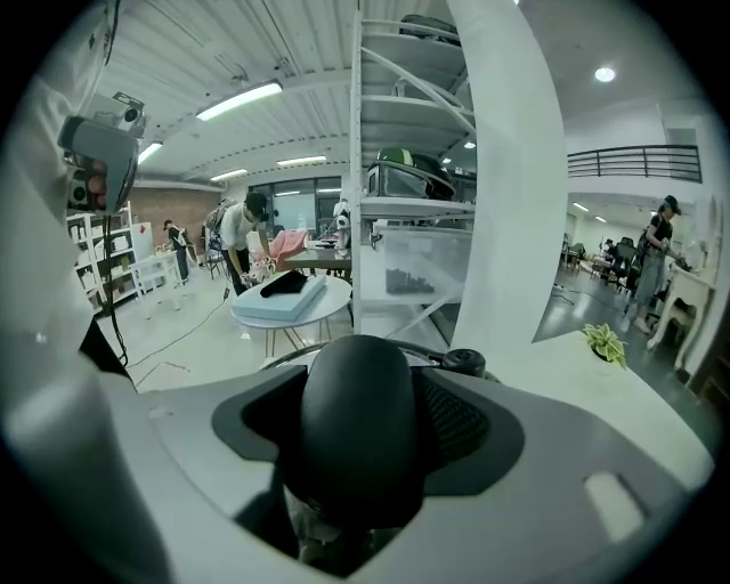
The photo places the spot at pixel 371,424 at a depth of 70 millimetres.
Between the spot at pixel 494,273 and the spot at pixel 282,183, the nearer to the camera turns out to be the spot at pixel 494,273.
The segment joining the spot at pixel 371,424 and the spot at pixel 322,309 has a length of 524 millimetres.
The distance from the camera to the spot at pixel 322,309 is 572 millimetres.
